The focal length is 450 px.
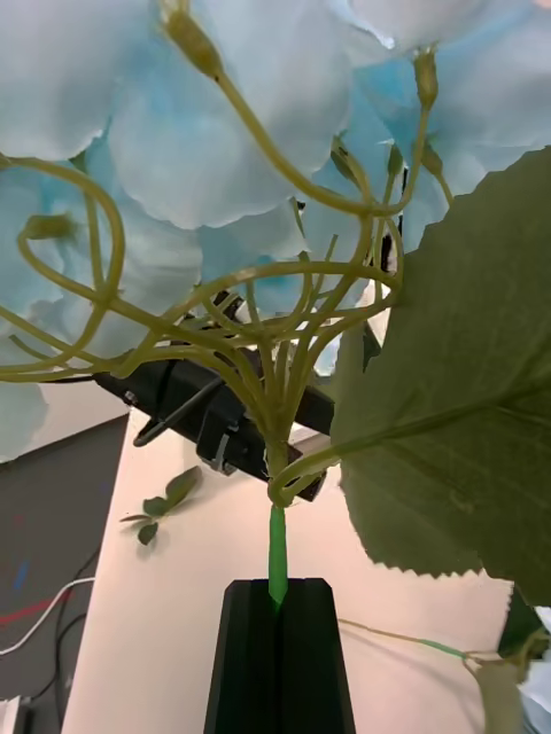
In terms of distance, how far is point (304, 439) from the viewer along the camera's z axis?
660mm

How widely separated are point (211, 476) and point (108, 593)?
0.673ft

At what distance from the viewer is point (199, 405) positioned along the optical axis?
0.994 ft

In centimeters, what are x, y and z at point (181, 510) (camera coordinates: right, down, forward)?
(-12.3, 20.0, 63.1)

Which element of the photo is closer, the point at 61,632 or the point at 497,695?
the point at 497,695

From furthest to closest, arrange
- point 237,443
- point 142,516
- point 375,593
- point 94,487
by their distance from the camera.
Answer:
point 94,487 > point 142,516 > point 375,593 > point 237,443

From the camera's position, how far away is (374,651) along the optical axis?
388 millimetres

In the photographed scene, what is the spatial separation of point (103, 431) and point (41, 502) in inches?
20.87

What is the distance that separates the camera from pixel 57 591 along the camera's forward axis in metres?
1.619

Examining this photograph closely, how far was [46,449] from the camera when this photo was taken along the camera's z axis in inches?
103.35

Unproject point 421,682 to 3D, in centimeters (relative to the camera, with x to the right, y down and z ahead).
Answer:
(12.1, 25.1, 35.6)

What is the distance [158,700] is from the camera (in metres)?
0.413

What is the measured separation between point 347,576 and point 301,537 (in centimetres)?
7.8

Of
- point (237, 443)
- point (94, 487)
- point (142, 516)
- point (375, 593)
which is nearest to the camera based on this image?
point (237, 443)

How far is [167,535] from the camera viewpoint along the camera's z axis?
601 mm

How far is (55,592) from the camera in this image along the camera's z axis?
1618 mm

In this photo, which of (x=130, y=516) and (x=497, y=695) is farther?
(x=130, y=516)

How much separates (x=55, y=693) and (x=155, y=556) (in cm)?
109.1

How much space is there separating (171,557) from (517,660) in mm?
381

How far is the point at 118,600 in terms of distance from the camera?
0.531 metres

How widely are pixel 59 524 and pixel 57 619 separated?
52.6cm

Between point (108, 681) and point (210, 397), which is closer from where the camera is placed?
point (210, 397)

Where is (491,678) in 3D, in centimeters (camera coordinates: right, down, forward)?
(17.1, 23.8, 34.3)
